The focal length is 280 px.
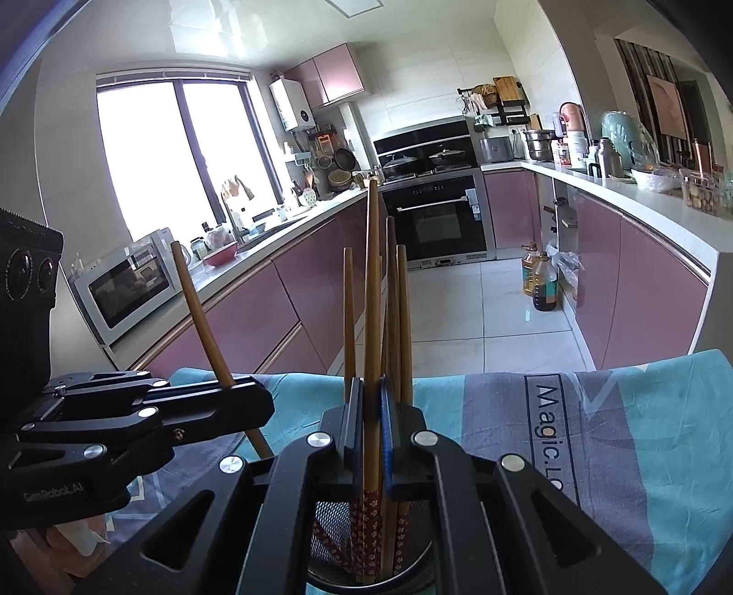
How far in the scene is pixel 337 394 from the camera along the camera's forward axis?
0.318 m

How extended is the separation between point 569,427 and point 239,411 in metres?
0.252

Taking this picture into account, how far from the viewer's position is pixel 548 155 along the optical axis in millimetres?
1320

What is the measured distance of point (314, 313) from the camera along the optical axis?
138.0 cm

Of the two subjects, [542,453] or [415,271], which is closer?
[542,453]

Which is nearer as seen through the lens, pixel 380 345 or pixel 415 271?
pixel 380 345

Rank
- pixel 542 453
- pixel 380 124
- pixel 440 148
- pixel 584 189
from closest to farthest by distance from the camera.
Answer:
pixel 542 453
pixel 584 189
pixel 440 148
pixel 380 124

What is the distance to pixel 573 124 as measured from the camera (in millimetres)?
917

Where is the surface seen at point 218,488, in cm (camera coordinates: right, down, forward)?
(-3.9, 4.4, 5.5)

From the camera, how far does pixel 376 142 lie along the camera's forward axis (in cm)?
230.7

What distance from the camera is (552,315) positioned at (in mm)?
1381

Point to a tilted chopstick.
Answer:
(201, 320)

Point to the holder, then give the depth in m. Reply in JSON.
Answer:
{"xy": [334, 521], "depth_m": 0.174}

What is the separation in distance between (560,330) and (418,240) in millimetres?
1404

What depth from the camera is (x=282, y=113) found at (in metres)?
1.890

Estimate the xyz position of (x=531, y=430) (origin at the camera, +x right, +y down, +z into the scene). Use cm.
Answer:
(14.1, 9.9, 20.2)

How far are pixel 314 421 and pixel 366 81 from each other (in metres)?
2.825

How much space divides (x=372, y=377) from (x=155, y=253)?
0.981 metres

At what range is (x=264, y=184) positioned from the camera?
202.7 centimetres
